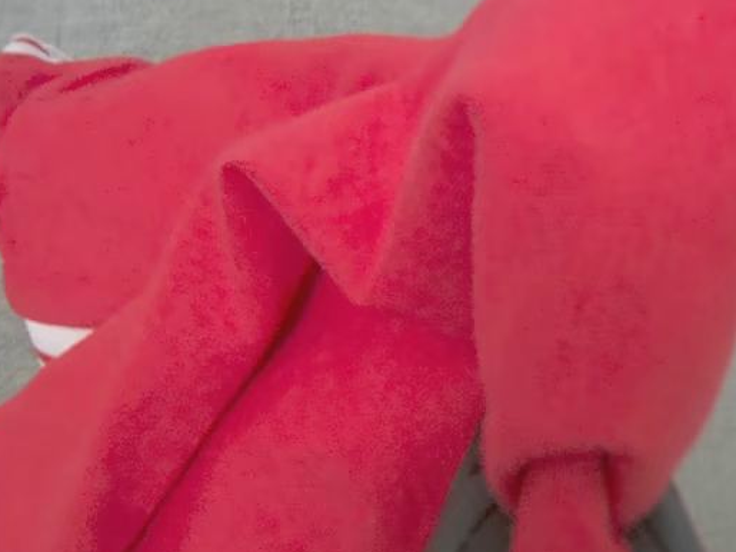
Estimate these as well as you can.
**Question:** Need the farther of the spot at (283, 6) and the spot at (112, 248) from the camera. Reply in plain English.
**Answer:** The more distant is the spot at (283, 6).

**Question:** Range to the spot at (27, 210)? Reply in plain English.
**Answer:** It's about 19.0 centimetres away.

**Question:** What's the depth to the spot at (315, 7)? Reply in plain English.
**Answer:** 24.3 centimetres or so.

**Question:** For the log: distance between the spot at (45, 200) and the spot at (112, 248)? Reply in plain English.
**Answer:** Somewhere around 2.0 centimetres.

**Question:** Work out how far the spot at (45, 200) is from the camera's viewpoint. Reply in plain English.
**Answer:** About 18.7 centimetres.

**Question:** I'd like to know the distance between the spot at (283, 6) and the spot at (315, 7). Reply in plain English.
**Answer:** My estimate is 1.0 centimetres.

